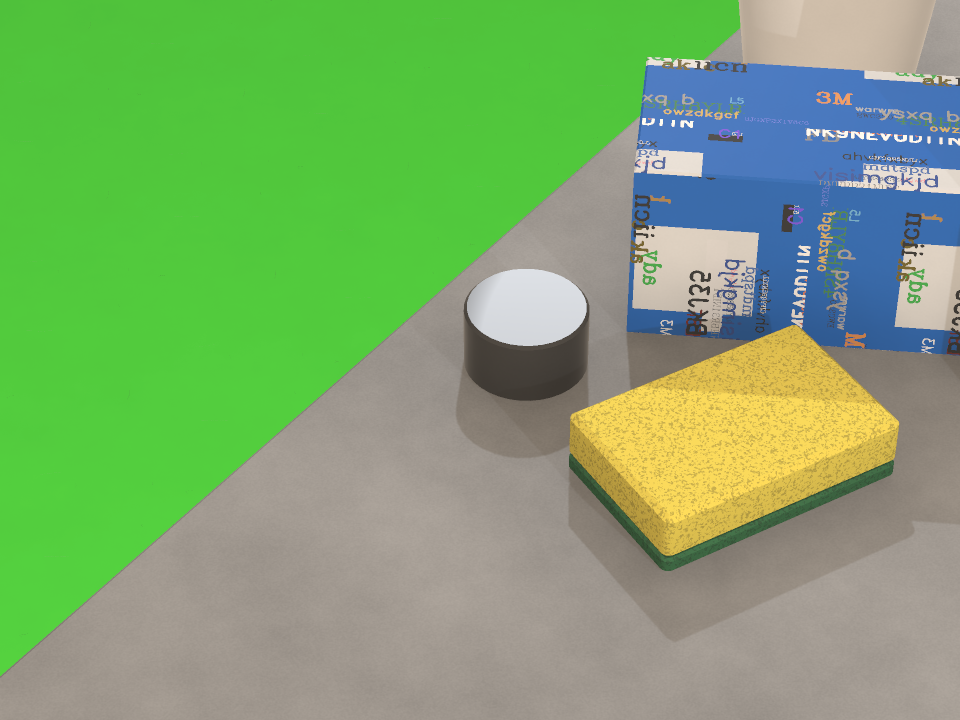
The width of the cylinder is 4.2 cm.
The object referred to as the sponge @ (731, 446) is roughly 9.5 cm long.
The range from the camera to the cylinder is 94.7 cm.
